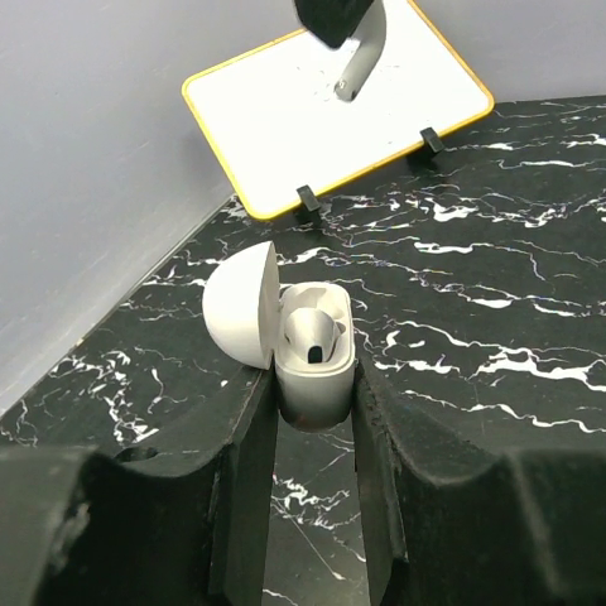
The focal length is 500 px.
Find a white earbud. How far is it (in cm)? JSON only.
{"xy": [312, 331], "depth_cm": 12.6}
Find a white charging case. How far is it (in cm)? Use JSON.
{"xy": [245, 312], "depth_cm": 11.7}
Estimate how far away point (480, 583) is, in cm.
3.9
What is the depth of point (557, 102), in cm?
55.6
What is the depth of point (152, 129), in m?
0.571
